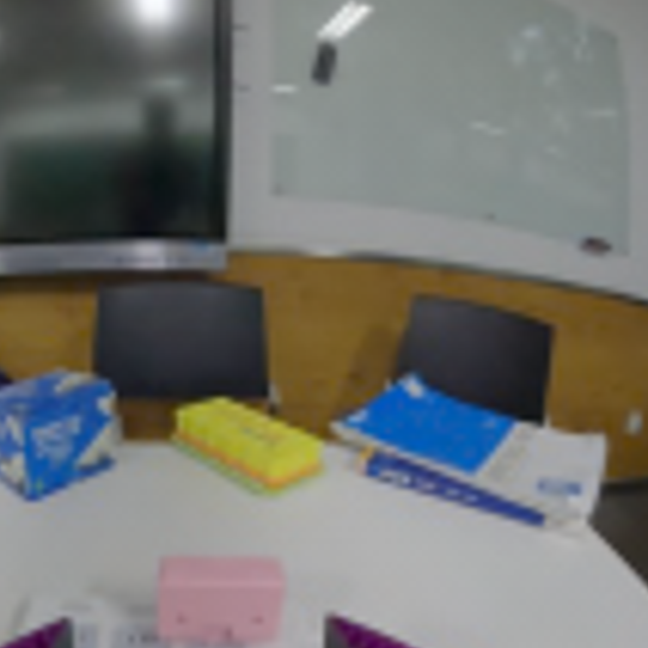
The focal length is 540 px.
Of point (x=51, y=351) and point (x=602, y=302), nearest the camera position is point (x=51, y=351).
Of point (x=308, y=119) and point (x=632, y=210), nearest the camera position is point (x=308, y=119).
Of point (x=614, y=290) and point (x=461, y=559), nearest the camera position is point (x=461, y=559).
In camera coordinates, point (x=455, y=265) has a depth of 1.73 meters.
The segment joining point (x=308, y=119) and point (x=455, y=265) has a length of 0.65 meters.
